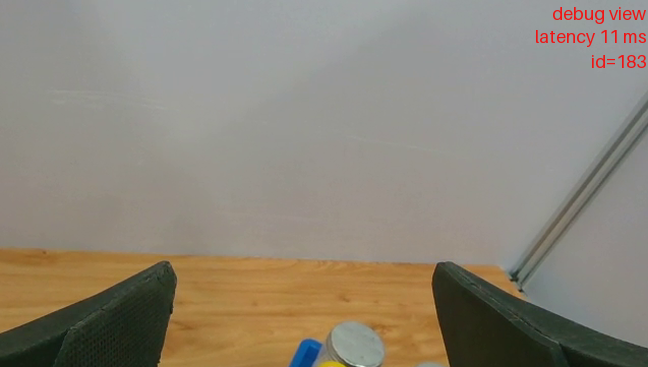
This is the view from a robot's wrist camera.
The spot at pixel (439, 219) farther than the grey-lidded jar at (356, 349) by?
14.7 in
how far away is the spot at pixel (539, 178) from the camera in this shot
31.6 in
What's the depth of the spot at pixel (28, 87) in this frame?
18.4 in
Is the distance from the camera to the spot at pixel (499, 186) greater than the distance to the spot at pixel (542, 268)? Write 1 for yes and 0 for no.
0
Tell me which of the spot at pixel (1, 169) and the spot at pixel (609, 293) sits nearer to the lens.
the spot at pixel (1, 169)
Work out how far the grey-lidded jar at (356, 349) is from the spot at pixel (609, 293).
24.0 in
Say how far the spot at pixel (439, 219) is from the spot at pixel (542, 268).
11.9 in
